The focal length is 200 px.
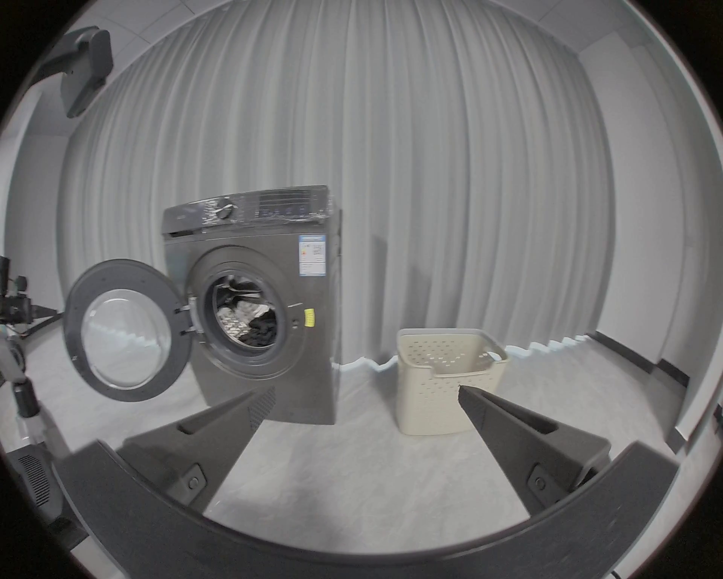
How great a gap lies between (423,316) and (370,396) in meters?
0.476

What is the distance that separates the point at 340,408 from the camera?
771 mm

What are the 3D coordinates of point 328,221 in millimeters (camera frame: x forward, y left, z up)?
(490, 86, 176)

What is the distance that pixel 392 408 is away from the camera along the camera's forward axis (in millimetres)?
770

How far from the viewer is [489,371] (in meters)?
0.531

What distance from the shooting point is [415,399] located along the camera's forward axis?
0.569 meters

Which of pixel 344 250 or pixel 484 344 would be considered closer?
pixel 484 344

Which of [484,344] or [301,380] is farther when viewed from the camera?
[484,344]

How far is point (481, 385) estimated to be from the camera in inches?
21.51

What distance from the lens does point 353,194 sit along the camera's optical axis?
33.20 inches

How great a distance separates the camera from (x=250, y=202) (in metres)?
0.463

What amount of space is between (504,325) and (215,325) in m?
1.451

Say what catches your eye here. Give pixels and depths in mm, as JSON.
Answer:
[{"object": "basket", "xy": [444, 377], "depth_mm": 537}]

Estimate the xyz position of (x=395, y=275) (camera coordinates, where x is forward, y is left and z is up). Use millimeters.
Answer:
(952, -167, 65)

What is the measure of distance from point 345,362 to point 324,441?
498 millimetres

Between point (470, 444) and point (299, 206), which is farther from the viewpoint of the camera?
point (470, 444)

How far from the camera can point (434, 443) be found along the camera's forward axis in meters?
0.581

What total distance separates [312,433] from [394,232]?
924 millimetres
